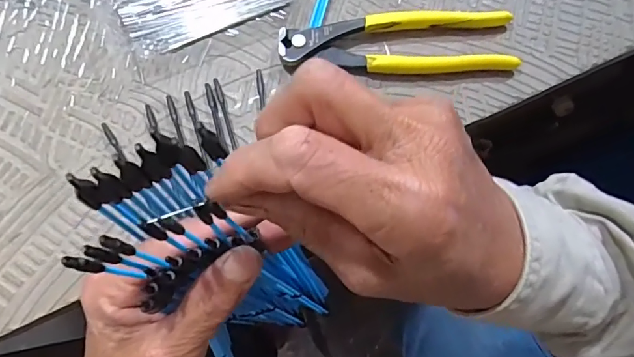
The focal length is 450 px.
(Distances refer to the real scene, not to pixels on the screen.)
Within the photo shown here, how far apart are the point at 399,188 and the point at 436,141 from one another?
0.023 m

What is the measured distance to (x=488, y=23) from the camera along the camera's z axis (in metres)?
0.312

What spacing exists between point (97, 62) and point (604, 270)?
1.119 ft

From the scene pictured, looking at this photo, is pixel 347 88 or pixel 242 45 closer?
pixel 347 88

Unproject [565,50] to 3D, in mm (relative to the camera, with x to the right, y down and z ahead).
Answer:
(178, -92, 311)

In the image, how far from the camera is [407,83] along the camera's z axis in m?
0.316

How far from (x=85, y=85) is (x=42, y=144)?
5.0 cm

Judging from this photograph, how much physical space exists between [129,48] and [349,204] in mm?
269

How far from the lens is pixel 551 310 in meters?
0.188

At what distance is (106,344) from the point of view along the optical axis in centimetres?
20.1

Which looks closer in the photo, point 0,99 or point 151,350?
point 151,350

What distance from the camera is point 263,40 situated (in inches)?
12.95

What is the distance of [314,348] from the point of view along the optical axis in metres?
0.932

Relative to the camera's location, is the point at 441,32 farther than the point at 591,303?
Yes

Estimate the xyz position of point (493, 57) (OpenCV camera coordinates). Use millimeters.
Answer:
(123, -85, 304)

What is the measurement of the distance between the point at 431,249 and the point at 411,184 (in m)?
0.021

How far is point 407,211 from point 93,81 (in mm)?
284

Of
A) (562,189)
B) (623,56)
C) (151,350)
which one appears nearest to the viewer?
(151,350)

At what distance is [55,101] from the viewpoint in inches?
12.85

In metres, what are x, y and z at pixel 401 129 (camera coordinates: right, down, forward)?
(0.027, -0.016, 0.141)

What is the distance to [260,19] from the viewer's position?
33.4cm

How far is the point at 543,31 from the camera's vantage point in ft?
1.034

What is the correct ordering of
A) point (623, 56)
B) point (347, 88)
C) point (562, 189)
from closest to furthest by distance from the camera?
point (347, 88)
point (562, 189)
point (623, 56)
